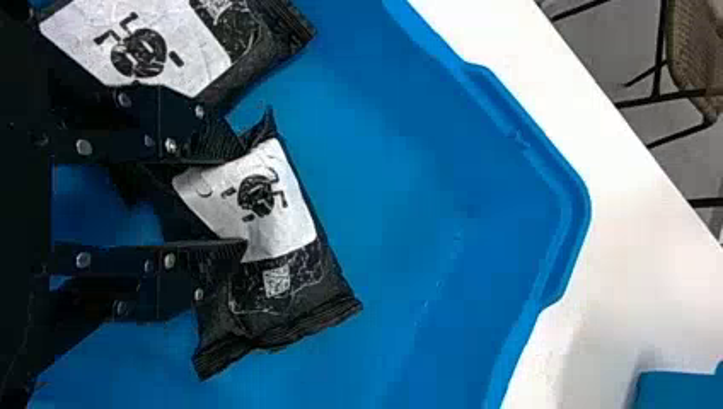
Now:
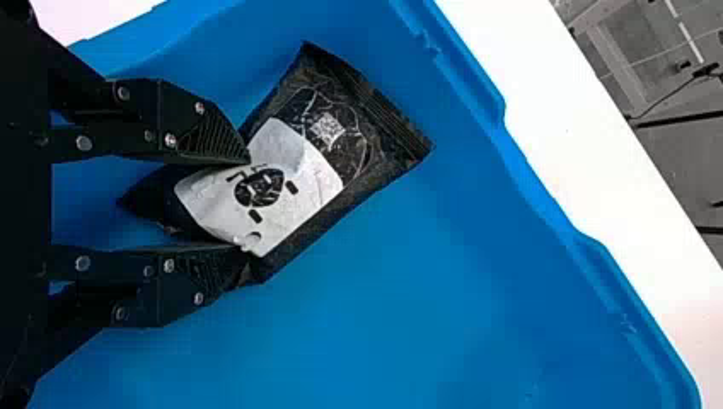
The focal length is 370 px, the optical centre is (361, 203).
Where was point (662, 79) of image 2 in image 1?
out of view
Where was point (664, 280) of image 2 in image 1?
[558, 123]
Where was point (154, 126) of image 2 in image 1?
on the gripper
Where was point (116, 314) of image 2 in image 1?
on the gripper
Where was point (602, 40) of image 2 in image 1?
out of view
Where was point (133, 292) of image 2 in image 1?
on the gripper
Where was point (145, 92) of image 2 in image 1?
on the gripper
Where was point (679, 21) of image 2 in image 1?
out of view
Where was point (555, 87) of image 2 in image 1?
out of view
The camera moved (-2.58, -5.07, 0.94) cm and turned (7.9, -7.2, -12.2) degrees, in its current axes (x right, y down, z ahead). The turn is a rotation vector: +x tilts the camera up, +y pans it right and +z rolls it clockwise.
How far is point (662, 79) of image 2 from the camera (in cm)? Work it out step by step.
Same point in image 1: out of view, so can't triangulate
Estimated depth ≈ 161.9 cm
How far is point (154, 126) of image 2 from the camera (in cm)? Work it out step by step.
Same point in image 1: it moves with the camera, so can't triangulate
Estimated depth ≈ 12.0 cm
